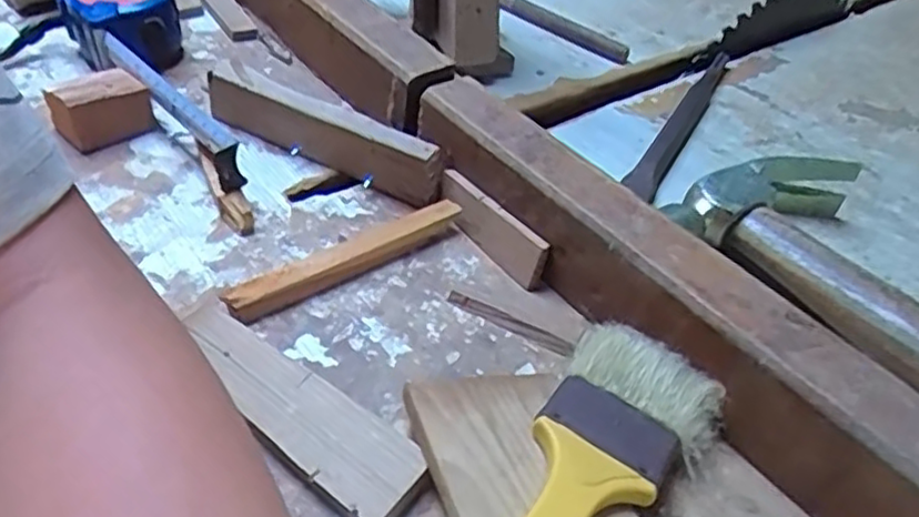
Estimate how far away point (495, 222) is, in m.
0.348
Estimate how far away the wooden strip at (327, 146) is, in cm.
38.9
